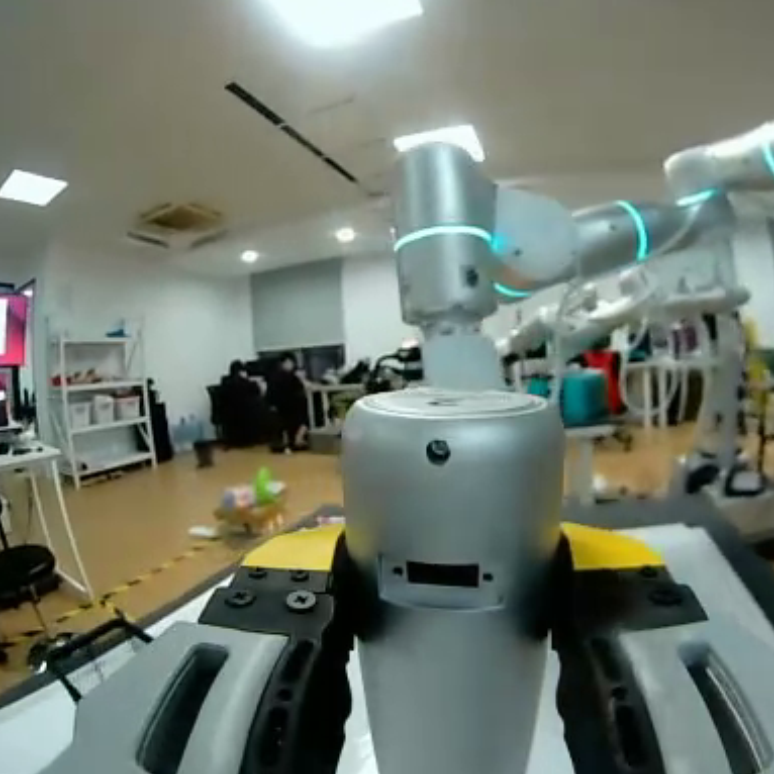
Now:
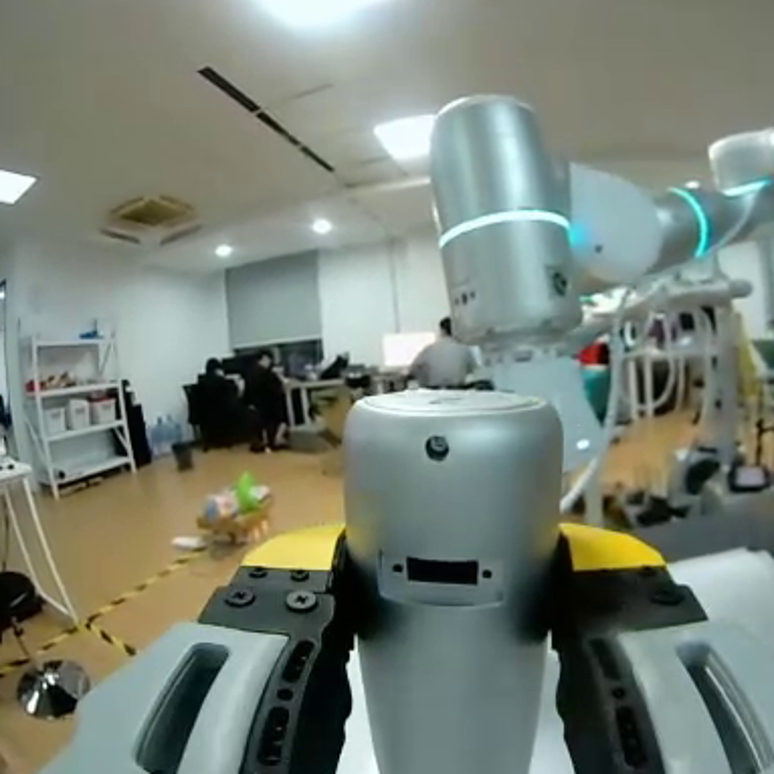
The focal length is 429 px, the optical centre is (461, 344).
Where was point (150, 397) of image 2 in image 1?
[174, 395]
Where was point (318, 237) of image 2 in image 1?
[341, 245]
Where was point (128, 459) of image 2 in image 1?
[149, 455]
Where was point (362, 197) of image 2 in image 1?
[384, 206]
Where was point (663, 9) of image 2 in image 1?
[666, 24]
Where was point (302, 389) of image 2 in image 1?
[323, 392]
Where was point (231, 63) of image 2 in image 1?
[256, 79]
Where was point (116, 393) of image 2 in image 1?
[140, 390]
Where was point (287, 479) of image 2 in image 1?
[304, 477]
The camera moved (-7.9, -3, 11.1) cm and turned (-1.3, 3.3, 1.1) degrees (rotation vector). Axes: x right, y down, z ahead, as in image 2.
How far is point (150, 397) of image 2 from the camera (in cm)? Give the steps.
In image 1: (174, 395)
Lens distortion: too large to triangulate
Depth ≈ 412.3 cm
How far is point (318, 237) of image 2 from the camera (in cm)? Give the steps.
In image 1: (341, 245)
Lens distortion: too large to triangulate
Depth ≈ 479.2 cm
